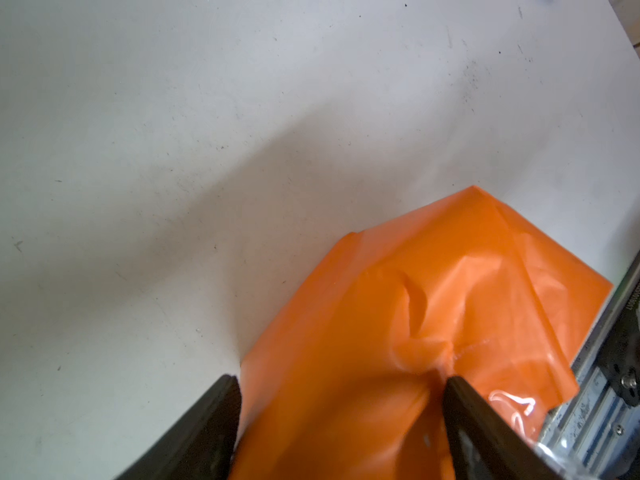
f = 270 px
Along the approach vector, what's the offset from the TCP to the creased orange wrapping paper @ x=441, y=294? The approach-axis offset between the TCP and the creased orange wrapping paper @ x=441, y=294 is 0.011 m.
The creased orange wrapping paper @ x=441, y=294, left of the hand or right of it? Measured against the claw, the creased orange wrapping paper @ x=441, y=294 lies right.
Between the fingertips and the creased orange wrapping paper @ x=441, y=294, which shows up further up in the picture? In the picture, the creased orange wrapping paper @ x=441, y=294 appears further up.
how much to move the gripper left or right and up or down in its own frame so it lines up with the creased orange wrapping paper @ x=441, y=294 In the end effector's frame, pointing the fingers straight at the creased orange wrapping paper @ x=441, y=294 calls for a shift of 0.033 m right and 0.032 m up.
